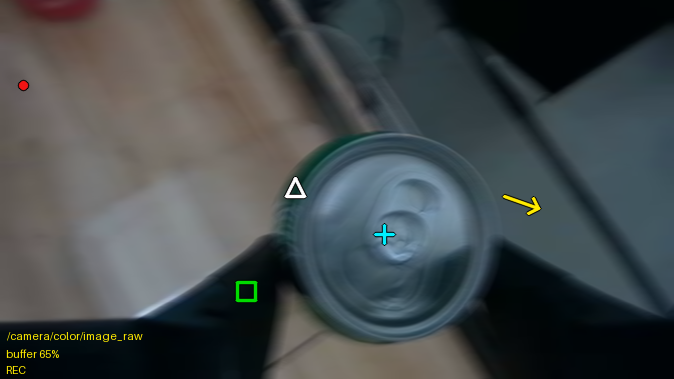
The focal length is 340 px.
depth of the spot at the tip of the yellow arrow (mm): 1318
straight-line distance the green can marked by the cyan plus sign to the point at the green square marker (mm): 36
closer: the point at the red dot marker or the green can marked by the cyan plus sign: green can marked by the cyan plus sign
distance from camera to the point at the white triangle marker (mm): 90
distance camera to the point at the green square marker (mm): 70
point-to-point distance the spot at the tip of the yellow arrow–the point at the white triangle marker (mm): 1456
